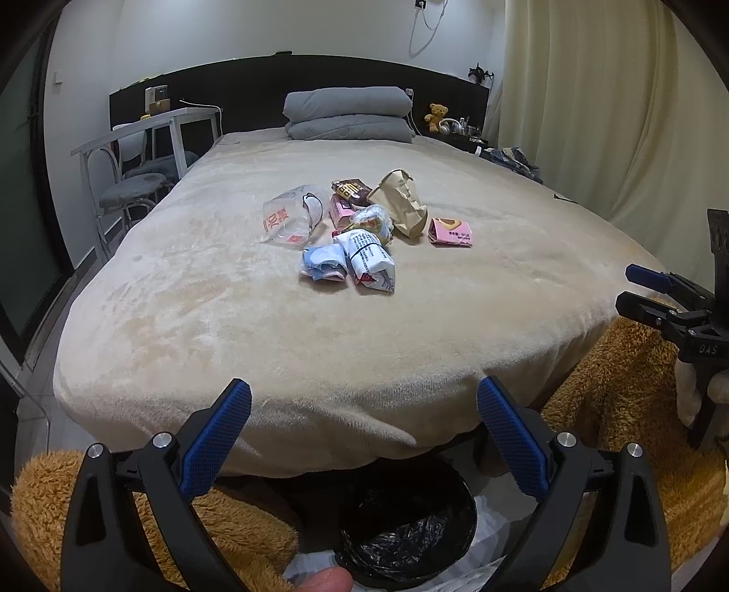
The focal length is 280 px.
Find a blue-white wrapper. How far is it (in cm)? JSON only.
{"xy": [321, 267], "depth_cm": 27.5}
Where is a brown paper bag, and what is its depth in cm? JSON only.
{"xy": [403, 203], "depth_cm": 36.2}
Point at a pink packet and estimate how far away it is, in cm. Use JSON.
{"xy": [451, 231], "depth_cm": 37.9}
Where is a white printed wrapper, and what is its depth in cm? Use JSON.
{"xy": [369, 267], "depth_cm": 26.9}
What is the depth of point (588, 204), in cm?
114.6
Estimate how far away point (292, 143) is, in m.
1.08
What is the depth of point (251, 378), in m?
0.20
